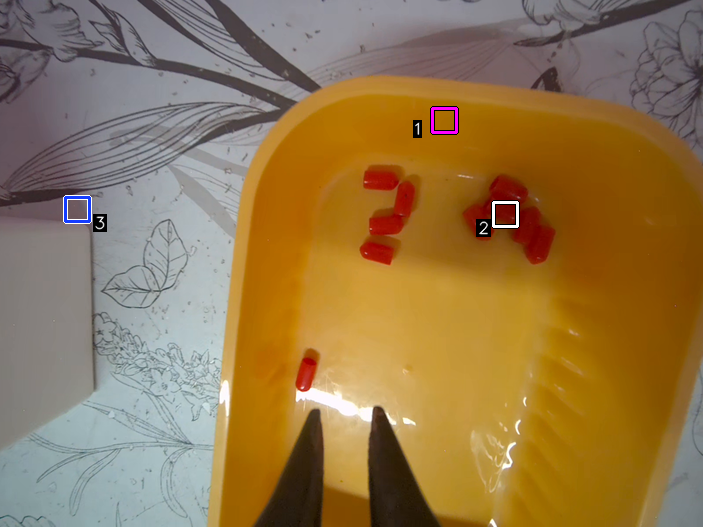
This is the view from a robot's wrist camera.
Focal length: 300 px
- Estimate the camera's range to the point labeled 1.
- 0.118 meters.
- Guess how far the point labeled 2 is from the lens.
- 0.157 meters.
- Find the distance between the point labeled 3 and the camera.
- 0.184 meters.
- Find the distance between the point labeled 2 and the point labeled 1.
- 0.065 meters.
